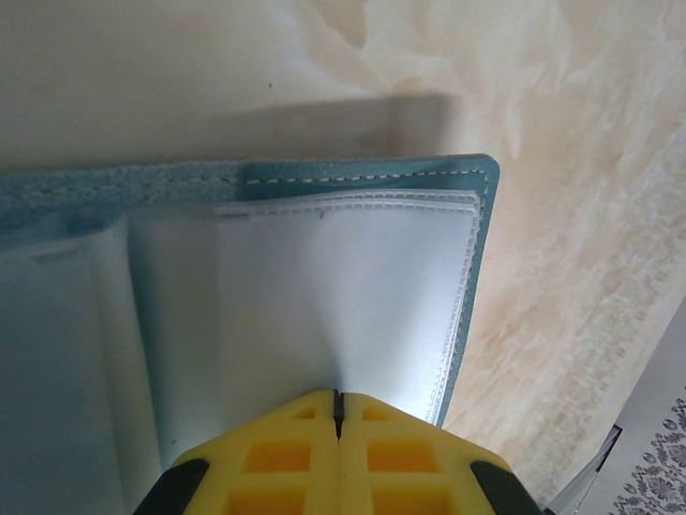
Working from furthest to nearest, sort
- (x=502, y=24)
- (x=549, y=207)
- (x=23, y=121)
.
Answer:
(x=549, y=207) → (x=502, y=24) → (x=23, y=121)

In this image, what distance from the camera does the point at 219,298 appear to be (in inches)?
2.92

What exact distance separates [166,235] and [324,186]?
0.092 feet

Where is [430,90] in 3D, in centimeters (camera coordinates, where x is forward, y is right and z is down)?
(9.2, 2.1, -3.7)

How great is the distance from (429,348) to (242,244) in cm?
6.3

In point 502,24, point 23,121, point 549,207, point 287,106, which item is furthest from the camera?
point 549,207

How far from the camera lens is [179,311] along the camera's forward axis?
0.070 meters

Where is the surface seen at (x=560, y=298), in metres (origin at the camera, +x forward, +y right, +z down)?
(0.202, 0.108, 0.018)

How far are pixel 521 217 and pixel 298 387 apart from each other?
0.318 ft

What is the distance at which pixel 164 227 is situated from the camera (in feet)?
0.208

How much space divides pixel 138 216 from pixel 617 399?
21.50 inches

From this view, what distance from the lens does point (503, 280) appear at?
0.154 meters

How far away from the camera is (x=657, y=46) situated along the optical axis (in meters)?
0.156

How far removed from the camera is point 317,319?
0.089 metres

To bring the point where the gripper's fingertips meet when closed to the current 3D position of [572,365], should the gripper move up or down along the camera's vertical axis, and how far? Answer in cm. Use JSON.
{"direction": "down", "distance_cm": 3.4}

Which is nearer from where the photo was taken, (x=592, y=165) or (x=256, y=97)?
(x=256, y=97)

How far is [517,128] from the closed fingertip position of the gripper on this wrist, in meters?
0.092

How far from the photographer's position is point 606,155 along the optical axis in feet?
0.549

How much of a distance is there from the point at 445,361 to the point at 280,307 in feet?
0.194

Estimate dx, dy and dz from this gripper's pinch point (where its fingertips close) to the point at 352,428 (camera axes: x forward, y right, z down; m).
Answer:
(-0.020, 0.002, -0.005)

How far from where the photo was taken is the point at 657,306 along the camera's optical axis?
380 millimetres

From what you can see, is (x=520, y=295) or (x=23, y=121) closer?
(x=23, y=121)

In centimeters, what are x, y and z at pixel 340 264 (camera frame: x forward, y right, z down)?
(8.6, 0.1, 0.1)

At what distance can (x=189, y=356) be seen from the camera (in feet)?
0.246

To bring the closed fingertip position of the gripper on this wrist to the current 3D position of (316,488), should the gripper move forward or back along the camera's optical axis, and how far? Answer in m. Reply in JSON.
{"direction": "back", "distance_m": 0.037}

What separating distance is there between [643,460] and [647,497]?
0.052 m
